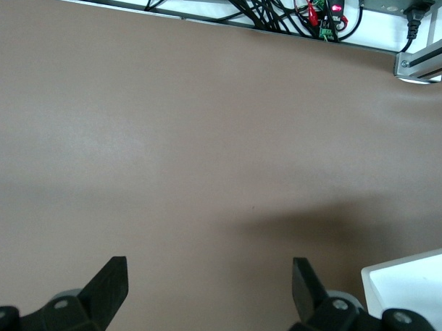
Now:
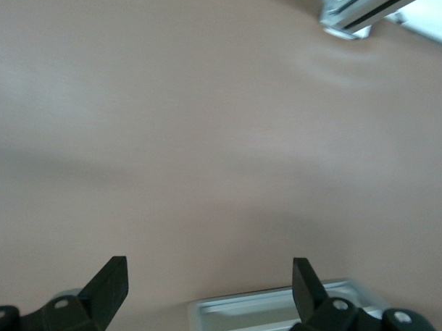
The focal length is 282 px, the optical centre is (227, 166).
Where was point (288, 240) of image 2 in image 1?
hidden
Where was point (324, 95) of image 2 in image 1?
[408, 137]
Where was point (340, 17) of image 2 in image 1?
[415, 69]
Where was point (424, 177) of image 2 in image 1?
out of view
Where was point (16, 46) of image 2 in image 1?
[151, 136]
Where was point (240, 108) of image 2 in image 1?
[333, 159]
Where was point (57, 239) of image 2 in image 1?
[190, 290]
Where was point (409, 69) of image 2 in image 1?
out of view
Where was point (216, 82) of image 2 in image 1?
[310, 140]
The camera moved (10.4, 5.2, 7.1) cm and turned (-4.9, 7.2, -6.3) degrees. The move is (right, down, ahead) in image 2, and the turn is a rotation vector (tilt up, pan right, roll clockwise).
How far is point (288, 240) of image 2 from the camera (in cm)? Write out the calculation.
Same point in image 1: hidden, so can't triangulate
Depth by eye ≈ 47.2 cm
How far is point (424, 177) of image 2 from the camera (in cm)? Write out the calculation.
Same point in image 1: out of view, so can't triangulate
Depth by eye ≈ 50.6 cm
